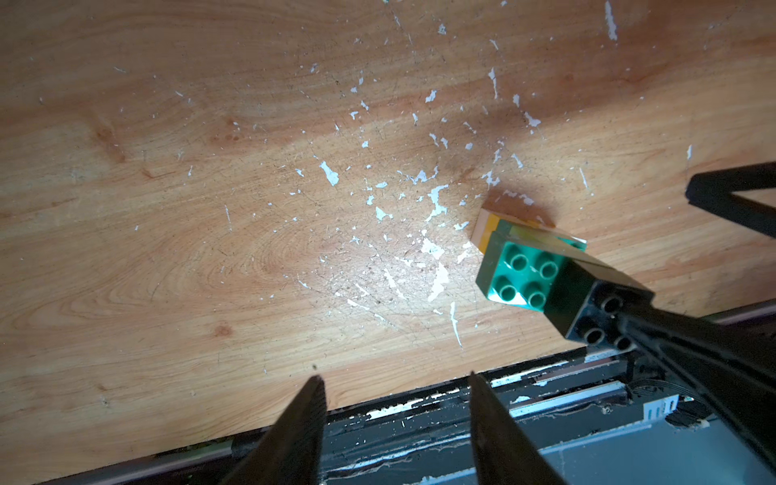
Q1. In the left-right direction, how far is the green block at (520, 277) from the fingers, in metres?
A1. right 0.066 metres

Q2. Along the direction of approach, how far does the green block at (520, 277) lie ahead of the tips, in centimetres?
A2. 5.5 centimetres

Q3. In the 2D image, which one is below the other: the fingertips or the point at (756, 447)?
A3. the point at (756, 447)

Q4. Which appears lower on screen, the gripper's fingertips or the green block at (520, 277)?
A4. the gripper's fingertips

